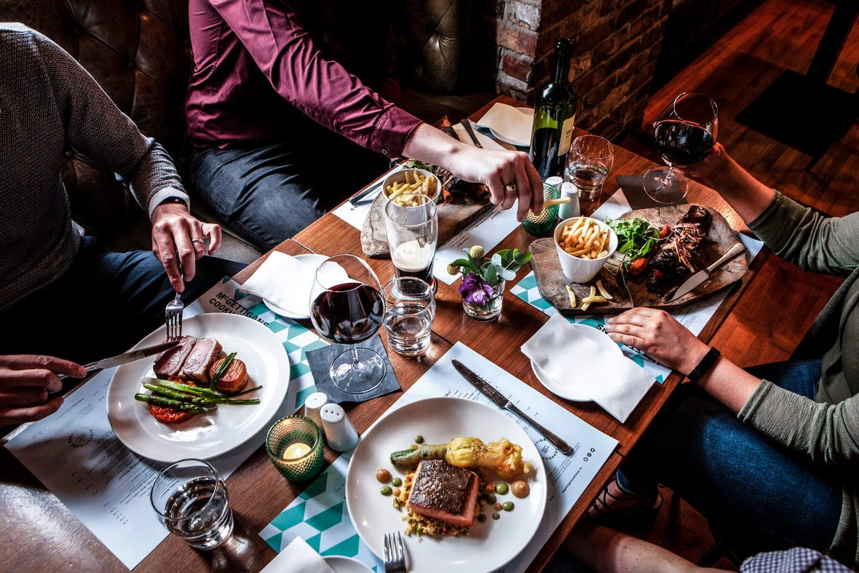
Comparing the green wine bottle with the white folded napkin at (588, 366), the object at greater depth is the green wine bottle.
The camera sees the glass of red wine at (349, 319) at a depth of 904 mm.
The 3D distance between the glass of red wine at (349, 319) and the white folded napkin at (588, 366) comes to 354 mm.
